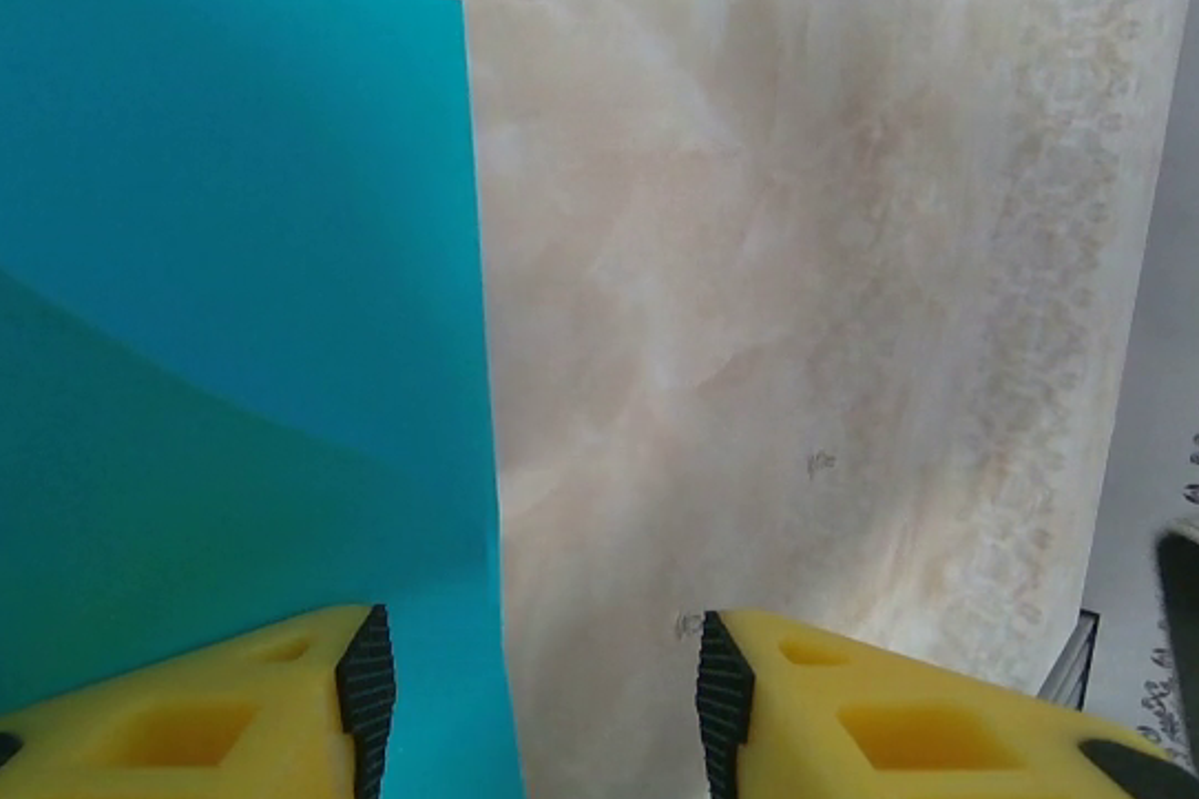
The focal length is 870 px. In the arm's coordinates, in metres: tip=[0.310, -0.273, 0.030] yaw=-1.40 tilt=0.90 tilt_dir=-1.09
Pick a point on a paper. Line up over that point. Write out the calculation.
Paper: at (155, 344)
Spot straight below the gripper: (442, 598)
Gap right in the image ≈ -0.032 m
Gap up in the image ≈ 0.037 m
Image right, in the arm's axes = (cos(yaw), sin(yaw)) = (cos(-1.40), sin(-1.40)) = (0.170, -0.985)
Image up, in the arm's axes = (-sin(yaw), cos(yaw)) = (0.985, 0.170)
Move = gap right * image right + gap up * image up = -0.032 * (0.170, -0.985) + 0.037 * (0.985, 0.170) = (0.031, 0.038) m
Target = tip + move = (0.310, -0.273) + (0.031, 0.038) = (0.341, -0.235) m
Length of the move = sqrt(0.031^2 + 0.038^2) = 0.049 m
Already lined up (within 0.02 m)? 0.049 >= 0.02, so no
